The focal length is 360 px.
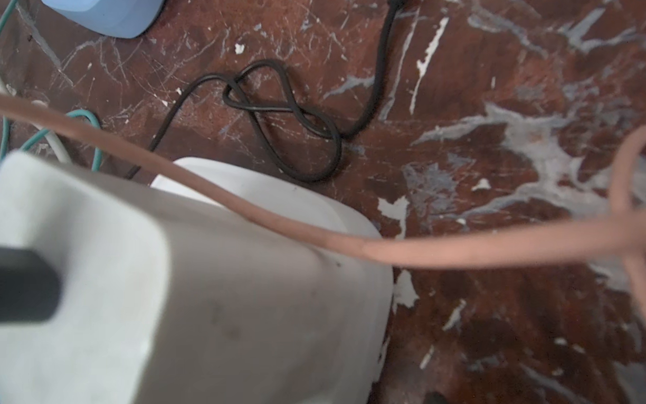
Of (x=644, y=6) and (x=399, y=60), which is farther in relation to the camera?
(x=399, y=60)

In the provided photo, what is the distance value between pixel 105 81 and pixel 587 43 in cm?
25.0

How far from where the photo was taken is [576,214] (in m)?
0.09

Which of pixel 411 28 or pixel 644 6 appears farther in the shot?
pixel 411 28

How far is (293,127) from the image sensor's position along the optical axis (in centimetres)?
14.6

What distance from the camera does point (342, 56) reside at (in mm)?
139

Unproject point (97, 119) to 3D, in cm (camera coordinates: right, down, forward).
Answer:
(-14.0, -4.8, 22.7)

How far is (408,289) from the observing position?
111 mm

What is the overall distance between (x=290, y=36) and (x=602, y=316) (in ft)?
0.47

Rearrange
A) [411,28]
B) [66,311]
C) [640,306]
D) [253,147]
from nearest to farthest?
[66,311], [640,306], [411,28], [253,147]

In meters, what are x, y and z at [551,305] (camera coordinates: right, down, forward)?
(0.060, 0.025, 0.092)

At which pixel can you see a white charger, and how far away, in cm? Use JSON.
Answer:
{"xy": [123, 302], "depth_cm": 4.2}

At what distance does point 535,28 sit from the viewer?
0.343 ft

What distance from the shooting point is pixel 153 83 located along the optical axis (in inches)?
7.93

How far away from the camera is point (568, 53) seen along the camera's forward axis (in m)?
0.10

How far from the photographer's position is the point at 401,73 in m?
0.12

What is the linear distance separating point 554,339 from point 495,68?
7.4 cm

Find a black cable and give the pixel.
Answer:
(276,104)
